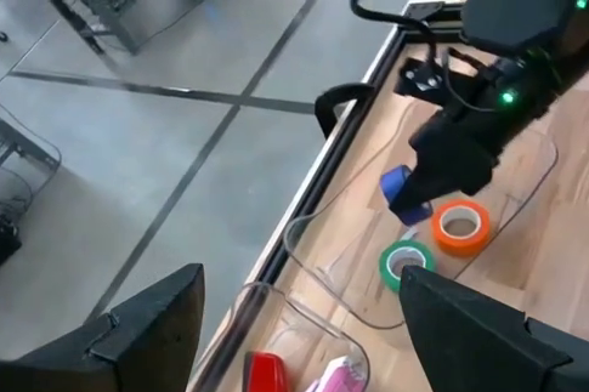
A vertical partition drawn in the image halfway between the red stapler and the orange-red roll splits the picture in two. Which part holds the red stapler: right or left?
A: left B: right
A: left
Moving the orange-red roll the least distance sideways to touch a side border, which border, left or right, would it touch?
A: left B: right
B: right
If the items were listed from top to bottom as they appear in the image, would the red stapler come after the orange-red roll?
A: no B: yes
B: yes
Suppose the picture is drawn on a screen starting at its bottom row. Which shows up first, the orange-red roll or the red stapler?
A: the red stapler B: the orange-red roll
A: the red stapler
